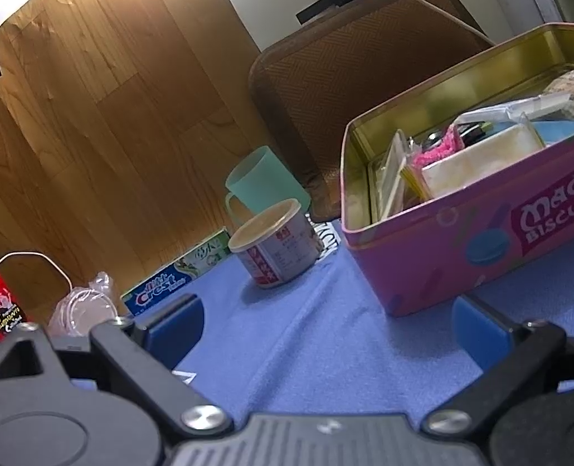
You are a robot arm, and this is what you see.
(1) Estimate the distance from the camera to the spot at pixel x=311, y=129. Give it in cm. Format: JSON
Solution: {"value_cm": 61.1}
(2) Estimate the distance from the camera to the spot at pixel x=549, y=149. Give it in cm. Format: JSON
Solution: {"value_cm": 19.3}
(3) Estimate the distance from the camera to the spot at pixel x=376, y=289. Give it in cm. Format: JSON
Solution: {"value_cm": 26.2}
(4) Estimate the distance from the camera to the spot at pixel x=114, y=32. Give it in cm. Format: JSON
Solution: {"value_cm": 56.5}
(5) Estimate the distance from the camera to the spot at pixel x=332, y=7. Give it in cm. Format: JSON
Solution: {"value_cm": 58.1}
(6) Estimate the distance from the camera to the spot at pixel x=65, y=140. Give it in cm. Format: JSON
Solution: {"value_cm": 62.1}
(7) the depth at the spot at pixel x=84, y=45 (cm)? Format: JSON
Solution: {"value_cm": 56.8}
